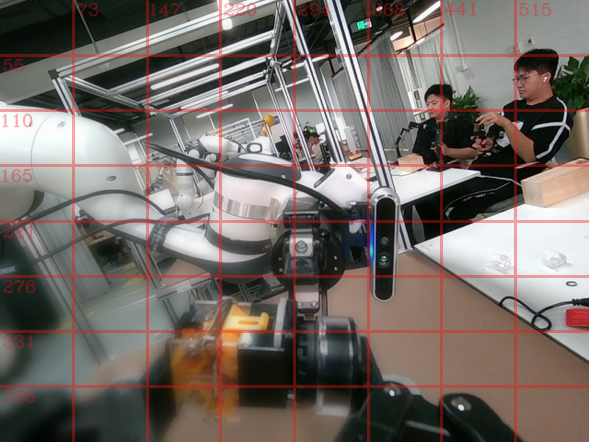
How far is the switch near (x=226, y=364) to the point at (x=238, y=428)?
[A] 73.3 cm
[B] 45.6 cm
A
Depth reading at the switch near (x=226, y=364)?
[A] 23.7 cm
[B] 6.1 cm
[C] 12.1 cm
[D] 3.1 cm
C
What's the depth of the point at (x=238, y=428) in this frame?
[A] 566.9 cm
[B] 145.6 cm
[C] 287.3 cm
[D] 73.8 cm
D
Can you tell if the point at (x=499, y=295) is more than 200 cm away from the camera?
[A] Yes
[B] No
B
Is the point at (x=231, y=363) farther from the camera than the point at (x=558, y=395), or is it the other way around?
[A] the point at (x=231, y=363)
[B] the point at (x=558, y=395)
B
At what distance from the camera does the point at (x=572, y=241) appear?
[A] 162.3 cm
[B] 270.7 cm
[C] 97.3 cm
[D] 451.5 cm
C
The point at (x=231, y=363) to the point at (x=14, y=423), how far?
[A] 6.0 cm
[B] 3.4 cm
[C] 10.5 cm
A
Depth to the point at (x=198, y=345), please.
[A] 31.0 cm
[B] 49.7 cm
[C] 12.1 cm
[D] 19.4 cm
C
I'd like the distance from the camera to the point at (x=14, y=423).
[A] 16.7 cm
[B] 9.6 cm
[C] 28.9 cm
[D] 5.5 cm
B
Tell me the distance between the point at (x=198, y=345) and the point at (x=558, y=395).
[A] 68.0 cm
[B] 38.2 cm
A
